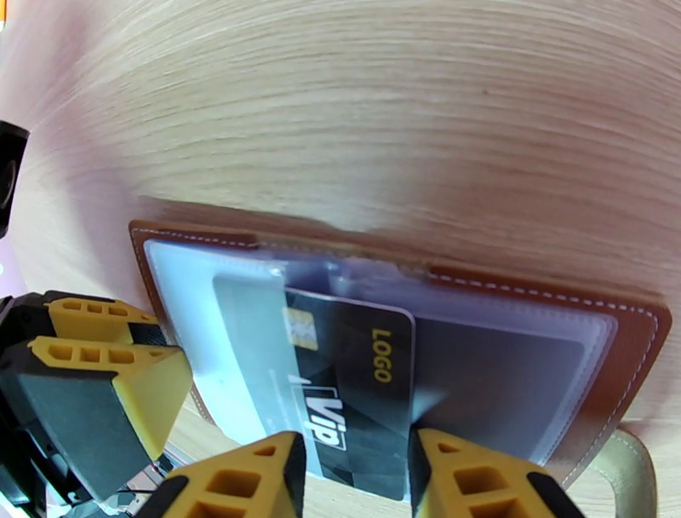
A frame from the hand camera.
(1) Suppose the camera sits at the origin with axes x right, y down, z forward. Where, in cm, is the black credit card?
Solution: (0.1, 2.9, 8.7)
